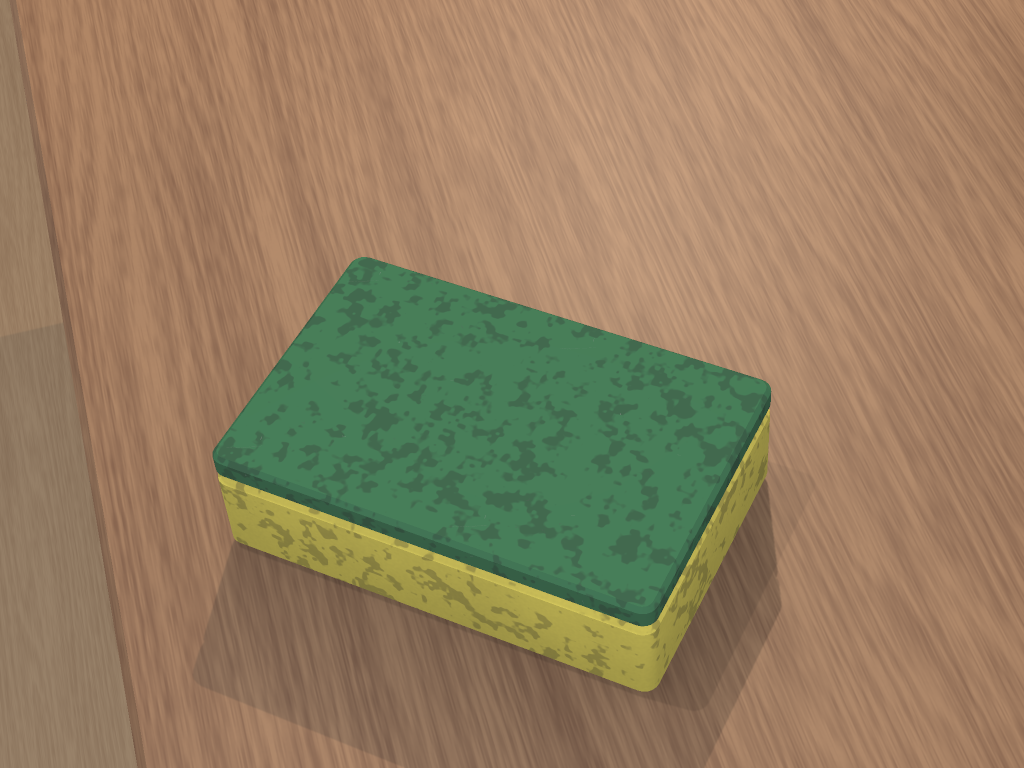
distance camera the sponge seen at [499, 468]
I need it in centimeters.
42.2 cm

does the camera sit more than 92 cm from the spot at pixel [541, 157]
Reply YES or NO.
NO

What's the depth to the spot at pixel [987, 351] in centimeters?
47.5 cm

